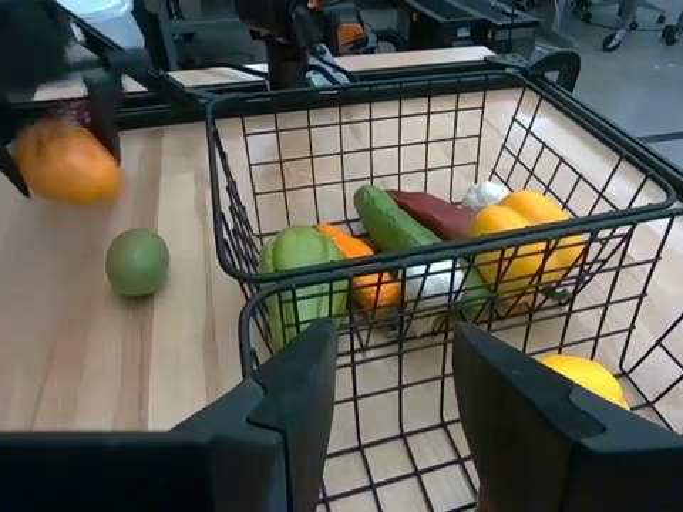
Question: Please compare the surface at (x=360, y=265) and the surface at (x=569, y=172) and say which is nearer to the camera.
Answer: The surface at (x=360, y=265).

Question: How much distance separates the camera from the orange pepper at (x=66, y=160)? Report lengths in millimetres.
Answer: Roughly 372 millimetres.

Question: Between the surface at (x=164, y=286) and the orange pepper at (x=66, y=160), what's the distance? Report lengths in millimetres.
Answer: Roughly 125 millimetres.

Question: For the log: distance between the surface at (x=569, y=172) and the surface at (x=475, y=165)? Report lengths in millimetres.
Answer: Roughly 108 millimetres.

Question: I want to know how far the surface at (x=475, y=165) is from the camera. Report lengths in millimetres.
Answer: Roughly 542 millimetres.

